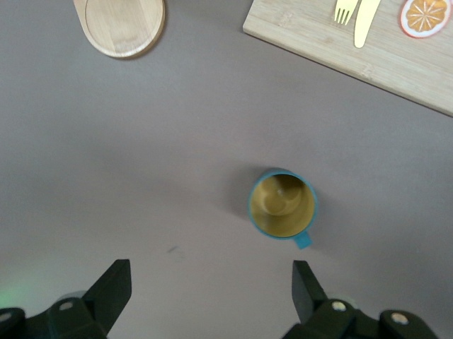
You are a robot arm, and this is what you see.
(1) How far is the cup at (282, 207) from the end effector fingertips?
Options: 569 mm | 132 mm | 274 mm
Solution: 274 mm
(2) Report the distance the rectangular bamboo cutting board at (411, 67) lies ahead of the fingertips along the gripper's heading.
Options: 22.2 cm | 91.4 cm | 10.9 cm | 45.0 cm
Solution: 22.2 cm
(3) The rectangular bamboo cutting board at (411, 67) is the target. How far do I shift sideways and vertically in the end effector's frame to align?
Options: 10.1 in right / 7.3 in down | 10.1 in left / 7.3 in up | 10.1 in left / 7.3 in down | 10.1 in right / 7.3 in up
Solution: 10.1 in right / 7.3 in up
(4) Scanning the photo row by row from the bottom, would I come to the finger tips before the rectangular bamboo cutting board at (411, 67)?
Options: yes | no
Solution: yes
